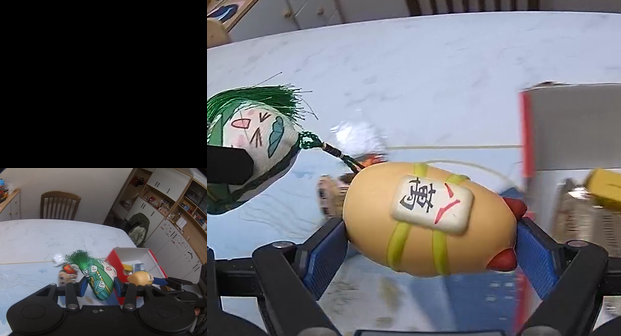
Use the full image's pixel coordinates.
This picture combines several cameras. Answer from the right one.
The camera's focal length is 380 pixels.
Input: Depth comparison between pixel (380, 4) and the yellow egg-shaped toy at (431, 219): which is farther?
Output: Pixel (380, 4), by depth.
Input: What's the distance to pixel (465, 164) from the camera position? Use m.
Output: It's roughly 0.411 m from the lens.
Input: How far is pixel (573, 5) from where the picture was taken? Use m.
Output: Approximately 1.183 m.
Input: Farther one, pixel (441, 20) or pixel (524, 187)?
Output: That's pixel (441, 20).
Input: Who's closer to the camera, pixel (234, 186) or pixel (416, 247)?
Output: Closer: pixel (416, 247)
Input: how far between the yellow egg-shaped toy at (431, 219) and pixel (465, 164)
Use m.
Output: ~0.286 m
